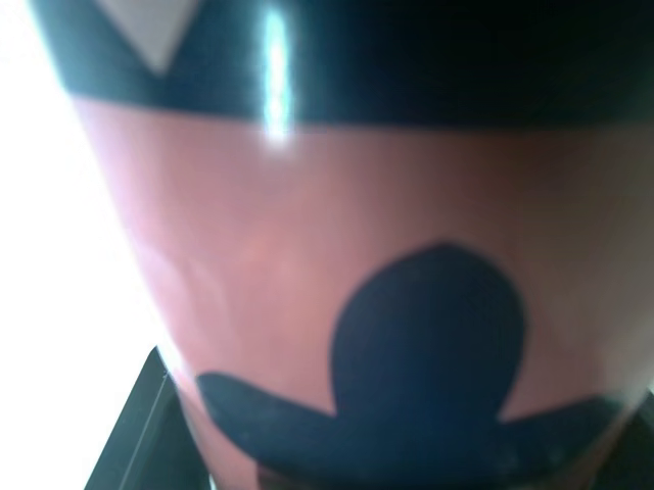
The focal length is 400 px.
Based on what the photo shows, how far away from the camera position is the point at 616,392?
0.193ft

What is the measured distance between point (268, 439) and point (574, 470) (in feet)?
0.156

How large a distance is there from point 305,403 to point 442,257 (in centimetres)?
2.9

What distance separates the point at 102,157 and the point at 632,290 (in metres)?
0.078

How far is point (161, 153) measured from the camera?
0.174 ft

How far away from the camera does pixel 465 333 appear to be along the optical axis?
5.2cm

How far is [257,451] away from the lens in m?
0.063

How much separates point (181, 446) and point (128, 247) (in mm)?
34

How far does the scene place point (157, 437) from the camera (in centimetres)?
6.0

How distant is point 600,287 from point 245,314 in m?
0.047

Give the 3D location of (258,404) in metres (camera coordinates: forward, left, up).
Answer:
(0.060, 0.011, -0.024)

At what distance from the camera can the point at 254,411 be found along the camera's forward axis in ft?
0.200

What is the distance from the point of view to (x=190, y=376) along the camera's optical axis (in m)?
0.065

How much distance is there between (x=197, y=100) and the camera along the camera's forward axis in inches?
1.93

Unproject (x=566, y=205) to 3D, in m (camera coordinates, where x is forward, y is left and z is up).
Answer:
(0.047, -0.028, 0.005)

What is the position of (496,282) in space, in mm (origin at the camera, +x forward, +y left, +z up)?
(50, -21, -5)

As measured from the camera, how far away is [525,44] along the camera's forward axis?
0.134 ft

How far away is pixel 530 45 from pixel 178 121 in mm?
41
